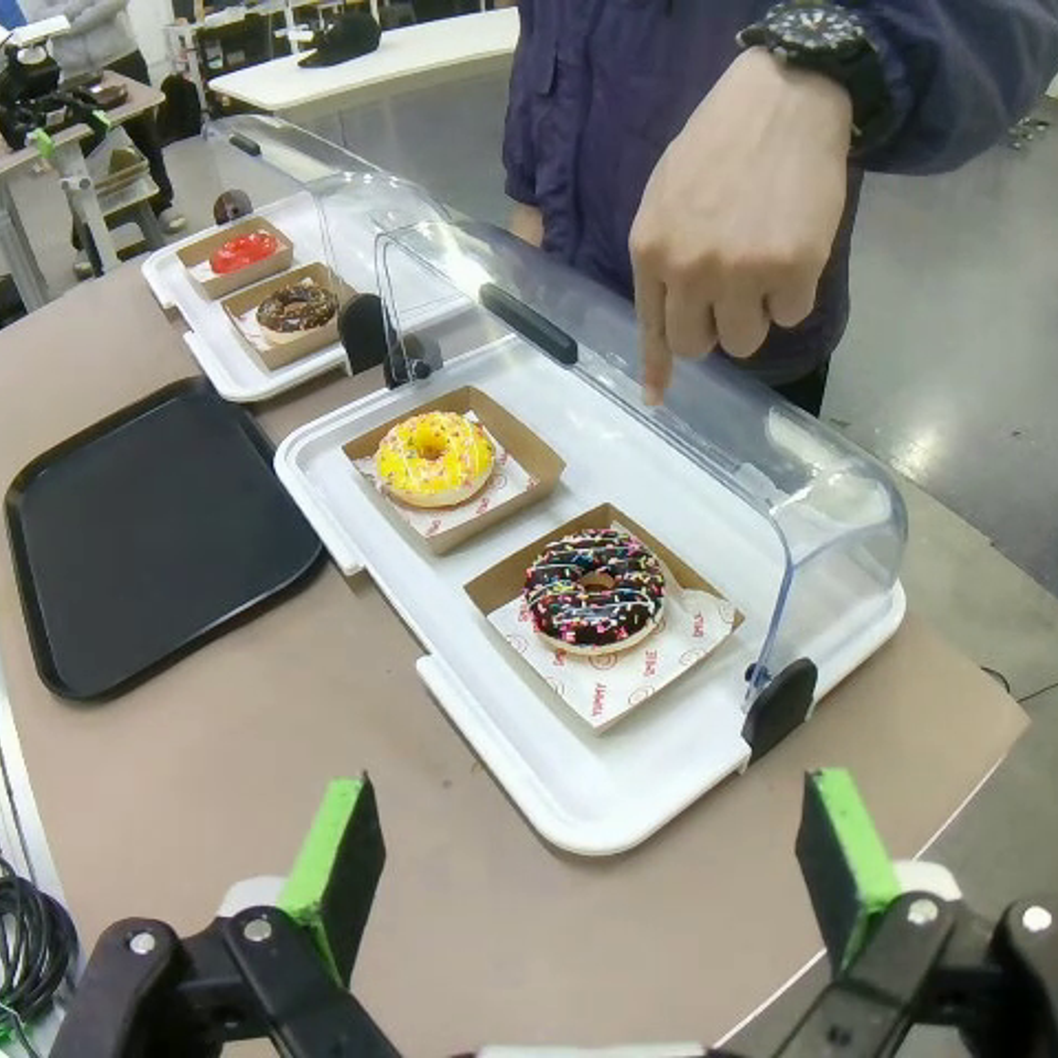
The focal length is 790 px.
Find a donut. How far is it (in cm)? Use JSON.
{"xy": [594, 589], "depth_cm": 52.0}
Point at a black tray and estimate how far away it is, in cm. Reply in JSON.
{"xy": [157, 534], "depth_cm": 62.8}
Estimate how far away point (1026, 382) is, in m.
2.213
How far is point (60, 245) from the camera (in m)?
2.688
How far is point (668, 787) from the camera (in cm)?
44.1
